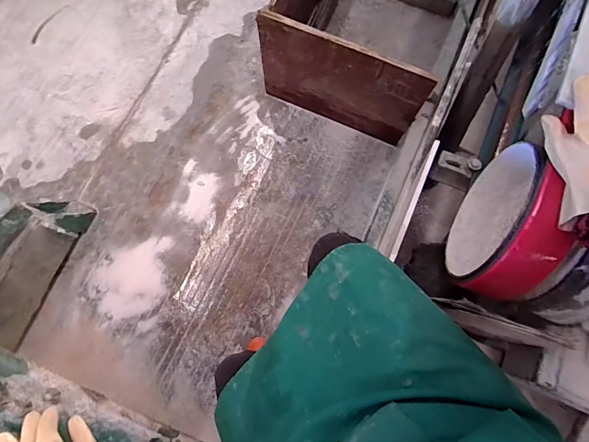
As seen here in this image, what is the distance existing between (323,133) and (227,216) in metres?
0.50

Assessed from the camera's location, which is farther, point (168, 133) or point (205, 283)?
point (168, 133)

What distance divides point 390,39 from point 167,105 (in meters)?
0.99

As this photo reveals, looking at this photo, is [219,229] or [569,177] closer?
[569,177]

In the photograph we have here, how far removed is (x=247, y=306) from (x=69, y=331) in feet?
2.01

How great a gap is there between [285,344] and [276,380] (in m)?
0.06

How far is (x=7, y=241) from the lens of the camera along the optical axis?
0.94 m

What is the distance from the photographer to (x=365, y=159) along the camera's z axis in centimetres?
130.4

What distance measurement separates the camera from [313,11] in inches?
55.72

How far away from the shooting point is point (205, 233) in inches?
49.09

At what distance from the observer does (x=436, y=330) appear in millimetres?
491

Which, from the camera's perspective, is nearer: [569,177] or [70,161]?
[569,177]

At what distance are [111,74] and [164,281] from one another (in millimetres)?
898

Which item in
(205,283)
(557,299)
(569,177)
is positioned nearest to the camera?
(569,177)

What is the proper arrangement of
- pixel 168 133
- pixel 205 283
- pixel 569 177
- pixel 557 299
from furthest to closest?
pixel 168 133 > pixel 205 283 > pixel 557 299 > pixel 569 177

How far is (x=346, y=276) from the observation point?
56.1 cm

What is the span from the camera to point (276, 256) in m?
1.23

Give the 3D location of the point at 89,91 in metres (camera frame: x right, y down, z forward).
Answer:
(-0.842, -0.533, 1.379)

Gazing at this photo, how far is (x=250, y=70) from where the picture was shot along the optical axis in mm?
1416

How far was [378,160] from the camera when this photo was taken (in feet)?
4.34

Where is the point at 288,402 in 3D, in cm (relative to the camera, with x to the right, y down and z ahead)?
(-0.9, 27.2, 51.1)

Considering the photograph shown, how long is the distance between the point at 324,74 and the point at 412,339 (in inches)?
36.11

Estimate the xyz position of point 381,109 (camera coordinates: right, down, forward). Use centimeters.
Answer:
(29.7, -38.3, 116.9)
